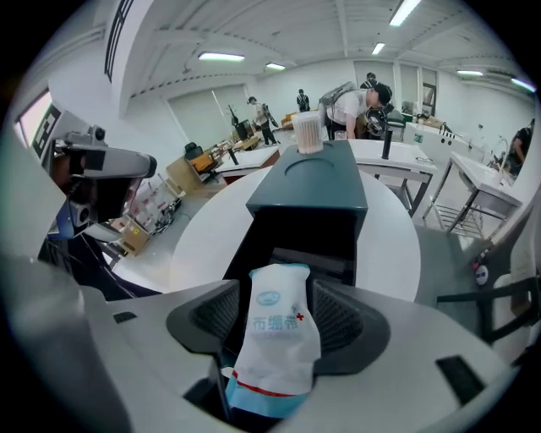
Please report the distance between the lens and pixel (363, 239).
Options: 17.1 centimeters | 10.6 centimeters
17.1 centimeters
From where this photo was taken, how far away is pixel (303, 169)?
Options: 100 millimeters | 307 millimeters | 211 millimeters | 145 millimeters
211 millimeters
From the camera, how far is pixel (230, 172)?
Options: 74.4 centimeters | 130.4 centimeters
130.4 centimeters
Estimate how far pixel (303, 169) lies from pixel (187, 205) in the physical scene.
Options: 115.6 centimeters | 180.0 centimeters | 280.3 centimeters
280.3 centimeters
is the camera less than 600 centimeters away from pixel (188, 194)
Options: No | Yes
Yes
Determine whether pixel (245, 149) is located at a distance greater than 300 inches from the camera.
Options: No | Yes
No
